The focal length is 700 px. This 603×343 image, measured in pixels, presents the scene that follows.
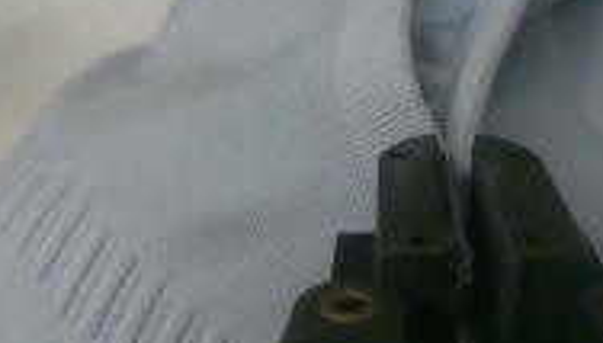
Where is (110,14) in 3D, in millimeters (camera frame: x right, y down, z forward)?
(-79, -66, 301)

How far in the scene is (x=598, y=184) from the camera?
0.636 feet

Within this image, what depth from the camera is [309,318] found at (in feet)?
0.234

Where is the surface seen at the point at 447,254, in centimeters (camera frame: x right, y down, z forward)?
(1.7, 1.0, 7.9)

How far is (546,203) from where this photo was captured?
0.086 meters

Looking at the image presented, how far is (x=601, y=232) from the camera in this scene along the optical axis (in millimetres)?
186

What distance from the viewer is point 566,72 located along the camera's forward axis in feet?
0.713

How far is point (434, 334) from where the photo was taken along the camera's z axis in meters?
0.079

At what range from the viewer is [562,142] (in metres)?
0.204

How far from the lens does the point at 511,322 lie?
0.078 meters
